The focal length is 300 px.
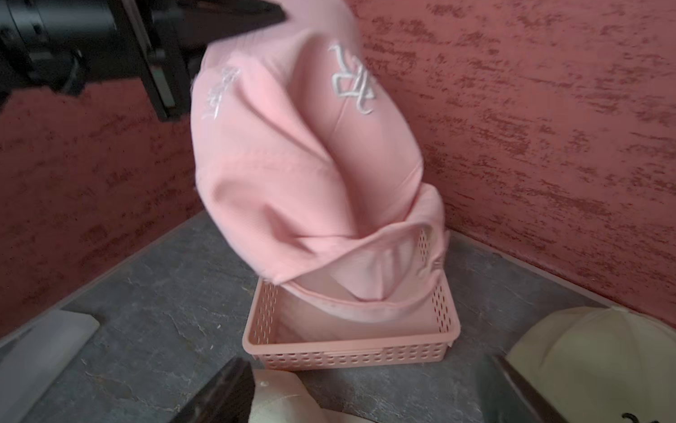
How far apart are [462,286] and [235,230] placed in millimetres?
421

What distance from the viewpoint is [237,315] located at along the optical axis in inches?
19.20

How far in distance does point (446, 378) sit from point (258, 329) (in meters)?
0.248

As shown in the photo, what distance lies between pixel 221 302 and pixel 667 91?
0.637 m

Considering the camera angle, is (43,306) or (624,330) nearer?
(624,330)

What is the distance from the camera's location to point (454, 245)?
0.547 m

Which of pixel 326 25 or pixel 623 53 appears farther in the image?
pixel 623 53

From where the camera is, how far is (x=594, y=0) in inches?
11.84

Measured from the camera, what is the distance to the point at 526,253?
0.520 metres

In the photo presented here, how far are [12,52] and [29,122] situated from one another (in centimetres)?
41.2

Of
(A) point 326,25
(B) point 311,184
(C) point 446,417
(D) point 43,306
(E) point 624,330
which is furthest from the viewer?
(D) point 43,306

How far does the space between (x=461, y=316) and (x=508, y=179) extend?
217mm

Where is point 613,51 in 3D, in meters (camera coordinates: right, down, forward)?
(0.310, -0.167, 0.311)

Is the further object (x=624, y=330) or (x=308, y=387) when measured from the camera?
(x=308, y=387)

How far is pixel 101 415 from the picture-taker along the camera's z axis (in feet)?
1.336

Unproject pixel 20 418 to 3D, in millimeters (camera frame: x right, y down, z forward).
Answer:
(-387, 236, 411)

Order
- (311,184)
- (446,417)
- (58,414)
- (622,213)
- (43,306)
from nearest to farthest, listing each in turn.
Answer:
(311,184) → (446,417) → (622,213) → (58,414) → (43,306)

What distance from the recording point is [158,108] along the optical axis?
0.222 metres

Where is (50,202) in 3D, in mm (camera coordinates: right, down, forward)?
(-466, -15, 533)

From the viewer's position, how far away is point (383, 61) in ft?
1.672

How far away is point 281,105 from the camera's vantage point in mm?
170

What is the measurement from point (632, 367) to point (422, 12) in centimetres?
47.0

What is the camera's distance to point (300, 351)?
351mm
